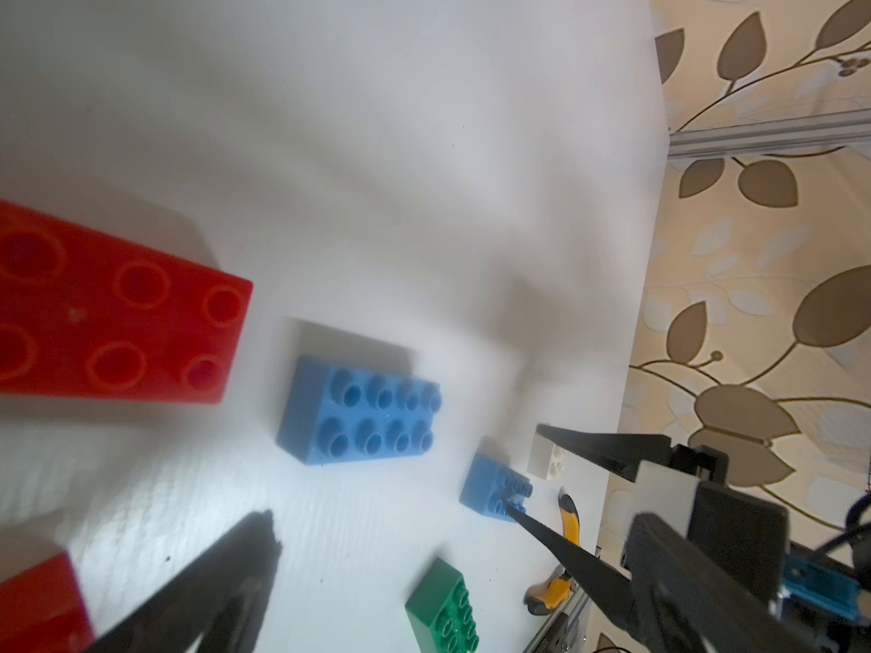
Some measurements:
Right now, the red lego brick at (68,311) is 94 mm from the gripper tips.
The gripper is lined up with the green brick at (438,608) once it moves 8 mm left and 135 mm down.
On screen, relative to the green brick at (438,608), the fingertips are higher.
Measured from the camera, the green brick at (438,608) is 202 mm away.
